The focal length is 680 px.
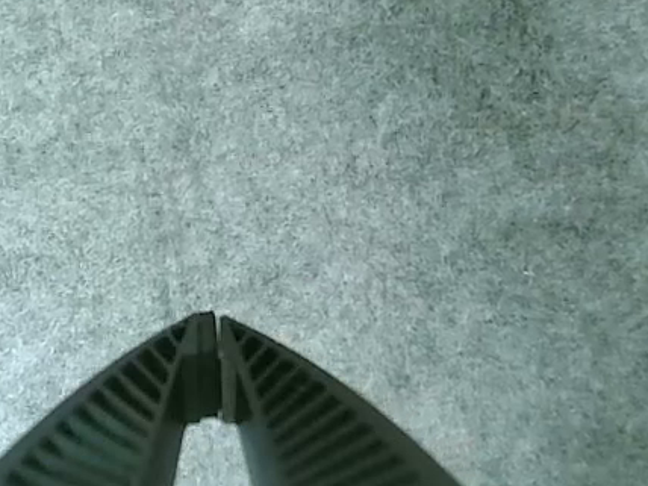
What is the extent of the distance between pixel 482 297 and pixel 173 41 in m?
0.154

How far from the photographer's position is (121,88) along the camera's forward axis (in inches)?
10.27

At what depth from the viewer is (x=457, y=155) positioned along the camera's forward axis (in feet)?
0.861

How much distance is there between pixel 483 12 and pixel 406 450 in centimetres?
20.4

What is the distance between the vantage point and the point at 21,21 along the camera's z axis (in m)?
0.260

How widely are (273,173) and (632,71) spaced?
135 mm

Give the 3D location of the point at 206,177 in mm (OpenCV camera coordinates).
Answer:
(-46, -26, 265)

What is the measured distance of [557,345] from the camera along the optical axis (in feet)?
0.883

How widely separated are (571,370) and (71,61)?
22.6 cm

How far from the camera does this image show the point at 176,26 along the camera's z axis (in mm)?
259

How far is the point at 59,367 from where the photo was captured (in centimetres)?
27.5

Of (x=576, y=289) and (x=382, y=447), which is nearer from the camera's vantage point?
(x=382, y=447)

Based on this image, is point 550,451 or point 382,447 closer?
point 382,447

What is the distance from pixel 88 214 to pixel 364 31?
0.130m

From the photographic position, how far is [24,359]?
0.275m

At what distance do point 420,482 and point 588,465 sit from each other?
0.211 m

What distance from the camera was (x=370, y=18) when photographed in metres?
0.258

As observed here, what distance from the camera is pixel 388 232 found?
26.6 centimetres

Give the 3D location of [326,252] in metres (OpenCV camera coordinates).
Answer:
(0.001, 0.004, 0.267)

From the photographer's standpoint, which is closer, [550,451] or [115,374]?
[115,374]

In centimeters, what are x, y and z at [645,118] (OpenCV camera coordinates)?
(11.6, -4.5, 26.0)
